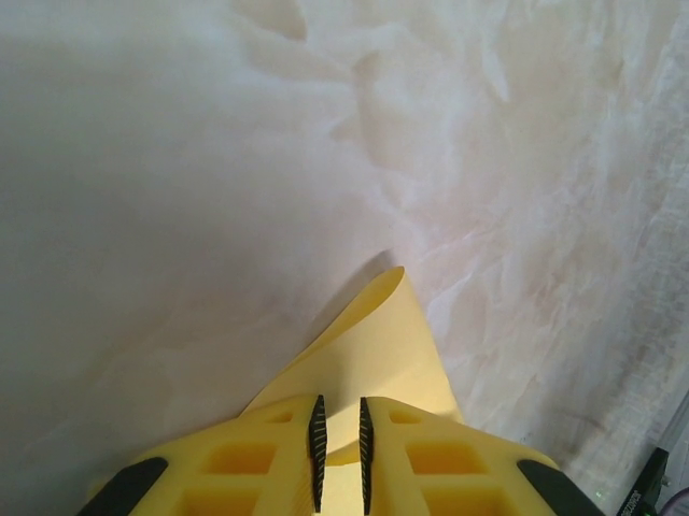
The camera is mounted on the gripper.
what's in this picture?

a yellow gripper is over a folded sheet of yellow paper on a pale, marble-patterned surface.

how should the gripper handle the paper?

gently, so it doesn't crease or tear

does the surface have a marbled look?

yes, it has a pale marbled pattern.

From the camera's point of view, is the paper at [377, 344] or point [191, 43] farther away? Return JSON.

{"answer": "paper at [377, 344]"}

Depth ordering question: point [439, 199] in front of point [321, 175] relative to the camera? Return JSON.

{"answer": false}

